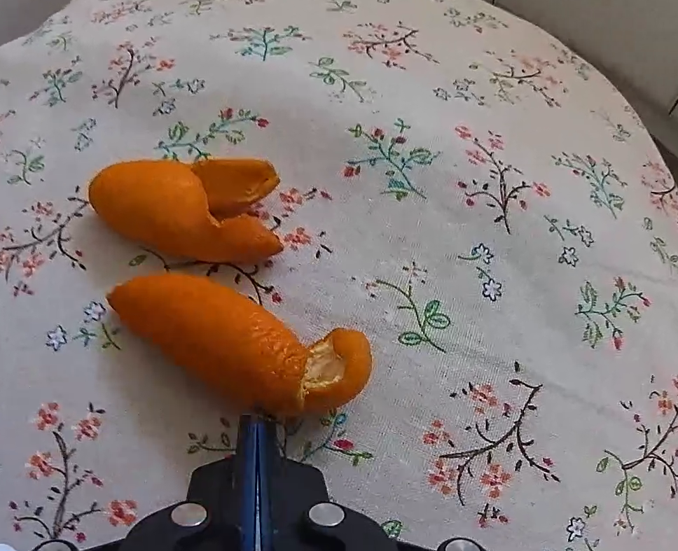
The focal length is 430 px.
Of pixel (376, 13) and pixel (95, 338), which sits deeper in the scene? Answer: pixel (376, 13)
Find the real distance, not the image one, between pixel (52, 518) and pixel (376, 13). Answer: around 319 mm
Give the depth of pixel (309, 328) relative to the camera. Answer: around 150 mm
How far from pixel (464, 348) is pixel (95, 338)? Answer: around 136 mm
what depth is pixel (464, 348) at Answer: around 152 mm
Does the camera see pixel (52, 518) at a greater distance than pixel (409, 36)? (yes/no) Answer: no
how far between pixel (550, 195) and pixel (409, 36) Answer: around 131 mm
